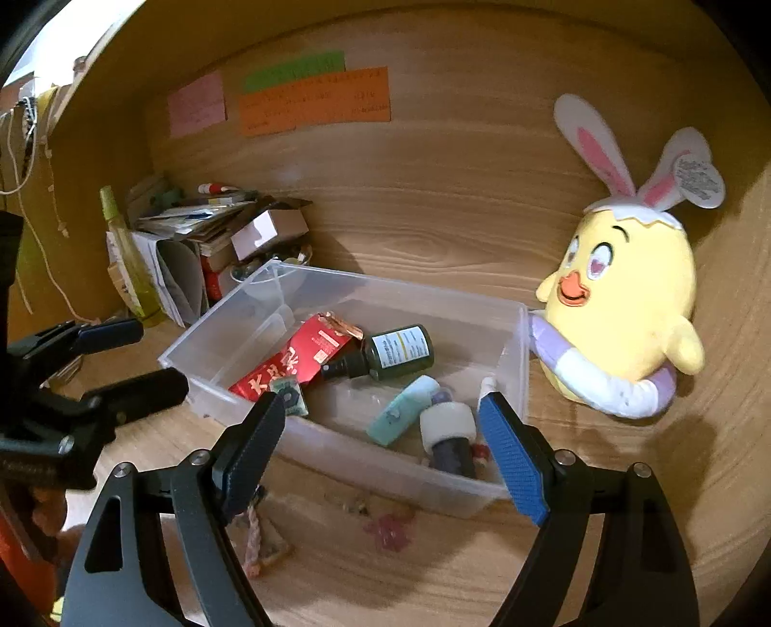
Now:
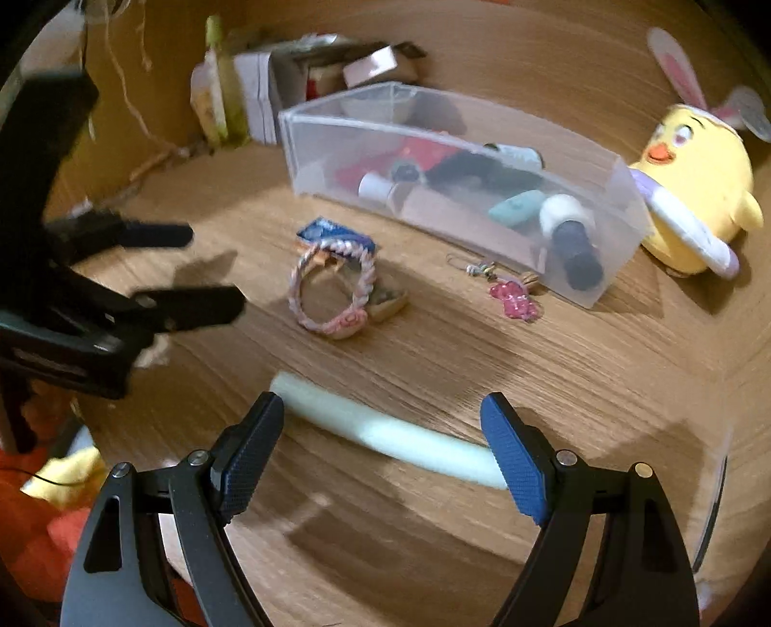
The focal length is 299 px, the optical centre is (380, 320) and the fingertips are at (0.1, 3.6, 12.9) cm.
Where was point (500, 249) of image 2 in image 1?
[377, 478]
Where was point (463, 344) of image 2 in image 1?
[342, 579]
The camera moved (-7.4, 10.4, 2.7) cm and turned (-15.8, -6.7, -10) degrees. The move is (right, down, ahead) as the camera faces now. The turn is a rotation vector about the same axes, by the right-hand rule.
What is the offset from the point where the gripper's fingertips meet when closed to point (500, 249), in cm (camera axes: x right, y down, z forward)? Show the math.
In image 1: (377, 478)
Lens distortion: too large to triangulate
Estimated depth ≈ 17.7 cm
Right of the camera ≈ 7.7 cm
Down from the camera ≈ -4.6 cm
From the fingertips = (right, down, depth) - fingertips = (7.7, -4.6, 17.7) - (0.1, 3.6, 12.9) = (7.6, -8.2, 4.8) cm
Would the fingertips close on that exact spot? no
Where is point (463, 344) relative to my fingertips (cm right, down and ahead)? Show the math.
In image 1: (342, 579)
Lens distortion: too large to triangulate
Estimated depth ≈ 15.0 cm
Right of the camera = (x - centre x) × depth / focal length = (463 - 380) × 15.0 / 299 = 4.2 cm
Down from the camera = (y - centre y) × depth / focal length = (344 - 320) × 15.0 / 299 = 1.2 cm
From the fingertips = (right, down, depth) - fingertips = (4.2, 1.2, 15.0) - (0.1, 3.6, 12.9) = (4.1, -2.4, 2.1) cm
Would the fingertips close on that exact spot? no
